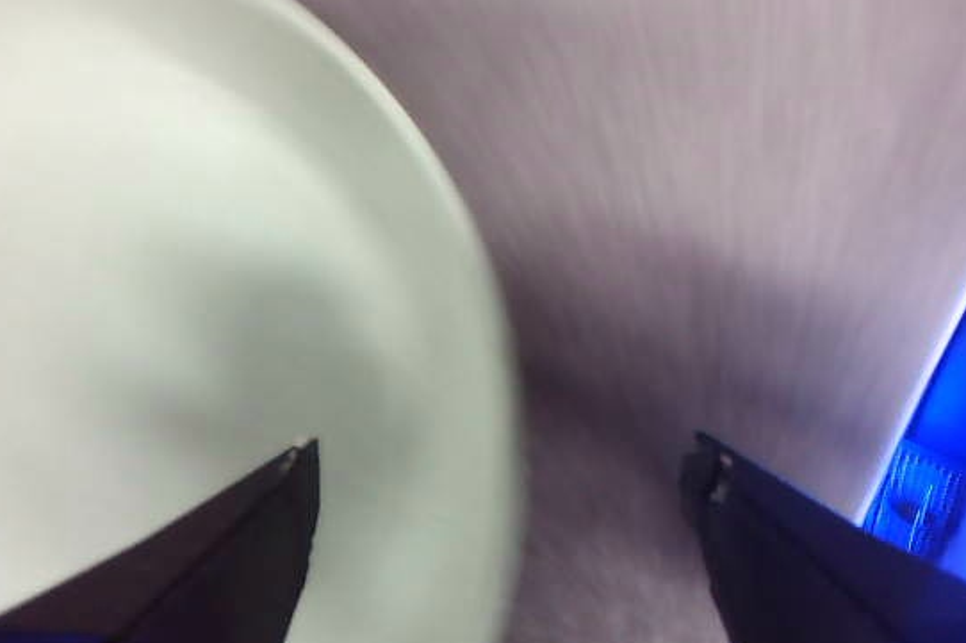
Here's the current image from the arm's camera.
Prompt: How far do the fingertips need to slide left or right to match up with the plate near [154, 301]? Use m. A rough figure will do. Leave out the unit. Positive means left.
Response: 0.08

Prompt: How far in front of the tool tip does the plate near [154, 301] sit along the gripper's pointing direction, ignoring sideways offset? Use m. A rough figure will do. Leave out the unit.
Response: 0.07

